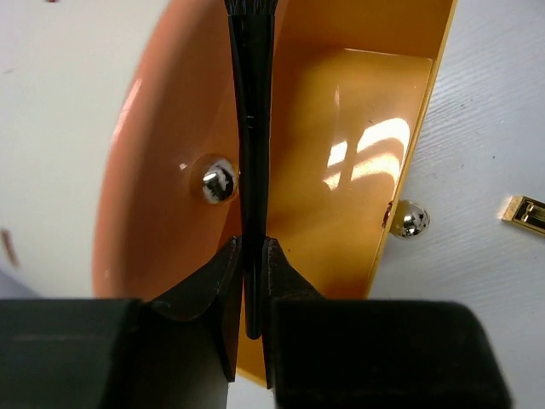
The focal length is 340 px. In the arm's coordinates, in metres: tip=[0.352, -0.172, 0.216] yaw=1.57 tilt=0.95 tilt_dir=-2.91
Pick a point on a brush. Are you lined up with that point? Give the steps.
Brush: pixel (250, 16)
Spot straight below the gripper: (303, 233)
Error right in the image: about 0.021 m, ignoring height (the point only appears left of the landing spot because of the viewpoint)
Error up in the image: about 0.066 m
Image right, in the arm's axes = (cos(yaw), sin(yaw)) = (cos(1.57), sin(1.57)) = (0.001, 1.000)
Image up, in the arm's axes = (-sin(yaw), cos(yaw)) = (-1.000, 0.001)
Move = error right * image right + error up * image up = 0.021 * (0.001, 1.000) + 0.066 * (-1.000, 0.001) = (-0.066, 0.021) m
Goal = tip + move = (0.352, -0.172) + (-0.066, 0.021) = (0.286, -0.151) m
Distance to move = sqrt((-0.066)^2 + 0.021^2) = 0.069 m
Lined up (within 0.02 m)? 0.069 >= 0.02, so no
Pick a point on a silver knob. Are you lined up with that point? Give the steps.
Silver knob: pixel (411, 217)
Spot straight below the gripper: (303, 233)
Error right in the image: about 0.070 m
Error up in the image: about 0.012 m
Image right, in the arm's axes = (cos(yaw), sin(yaw)) = (cos(1.57), sin(1.57)) = (0.001, 1.000)
Image up, in the arm's axes = (-sin(yaw), cos(yaw)) = (-1.000, 0.001)
Move = error right * image right + error up * image up = 0.070 * (0.001, 1.000) + 0.012 * (-1.000, 0.001) = (-0.012, 0.070) m
Goal = tip + move = (0.352, -0.172) + (-0.012, 0.070) = (0.340, -0.102) m
Distance to move = sqrt((-0.012)^2 + 0.070^2) = 0.071 m
Lined up (within 0.02 m)? 0.071 >= 0.02, so no
